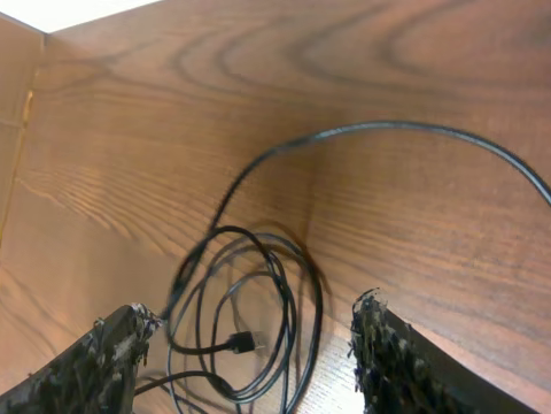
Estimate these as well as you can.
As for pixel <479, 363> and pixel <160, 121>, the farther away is pixel <160, 121>.
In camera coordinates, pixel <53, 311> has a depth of 61.6 cm.
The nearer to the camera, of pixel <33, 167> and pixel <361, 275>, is pixel <361, 275>.
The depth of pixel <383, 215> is 31.0 cm.
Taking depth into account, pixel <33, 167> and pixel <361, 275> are 73.6 cm apart.
